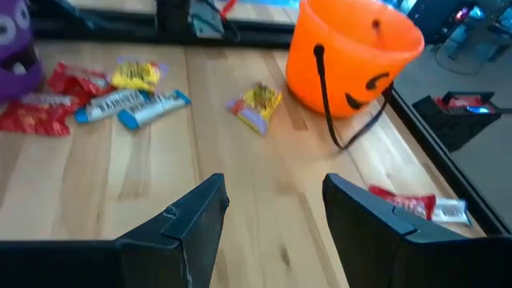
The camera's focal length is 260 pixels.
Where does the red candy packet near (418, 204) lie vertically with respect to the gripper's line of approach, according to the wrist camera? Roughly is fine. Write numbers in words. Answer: one hundred twenty-one millimetres down
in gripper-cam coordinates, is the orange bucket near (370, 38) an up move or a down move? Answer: up
